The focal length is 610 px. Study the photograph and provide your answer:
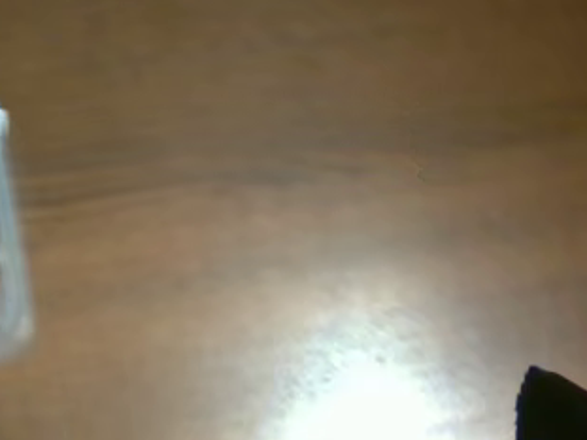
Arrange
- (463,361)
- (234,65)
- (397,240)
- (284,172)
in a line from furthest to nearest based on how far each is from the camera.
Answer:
(463,361) > (397,240) > (284,172) > (234,65)

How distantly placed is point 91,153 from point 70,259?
0.219 ft

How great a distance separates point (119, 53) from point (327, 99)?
0.136m

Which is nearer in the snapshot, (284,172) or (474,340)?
(284,172)

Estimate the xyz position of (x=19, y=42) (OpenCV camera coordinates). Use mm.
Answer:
(-157, -102, 327)

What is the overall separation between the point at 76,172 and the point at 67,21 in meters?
0.089

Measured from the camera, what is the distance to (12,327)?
35.7 cm

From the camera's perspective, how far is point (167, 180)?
37.4 centimetres

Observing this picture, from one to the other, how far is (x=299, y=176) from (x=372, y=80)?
3.11 inches

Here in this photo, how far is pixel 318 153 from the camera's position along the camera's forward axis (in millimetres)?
406

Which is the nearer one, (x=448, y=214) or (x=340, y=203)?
(x=340, y=203)

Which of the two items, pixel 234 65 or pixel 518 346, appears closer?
pixel 234 65

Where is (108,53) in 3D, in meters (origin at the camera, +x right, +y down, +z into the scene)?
(-0.109, -0.099, 0.347)

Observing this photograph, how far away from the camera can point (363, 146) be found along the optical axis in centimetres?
41.7

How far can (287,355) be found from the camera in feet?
1.401

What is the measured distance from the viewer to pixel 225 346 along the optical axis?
1.342ft

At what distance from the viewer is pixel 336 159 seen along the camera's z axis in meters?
0.412

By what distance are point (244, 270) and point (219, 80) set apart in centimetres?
12.4

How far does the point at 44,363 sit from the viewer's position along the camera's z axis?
368 millimetres

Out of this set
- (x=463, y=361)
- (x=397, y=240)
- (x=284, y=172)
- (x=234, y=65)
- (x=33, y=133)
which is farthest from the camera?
(x=463, y=361)

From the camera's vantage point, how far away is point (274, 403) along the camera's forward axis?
16.94 inches

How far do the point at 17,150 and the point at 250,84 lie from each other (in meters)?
0.148

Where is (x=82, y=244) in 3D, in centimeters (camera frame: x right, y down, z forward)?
(-12.9, 1.6, 36.2)
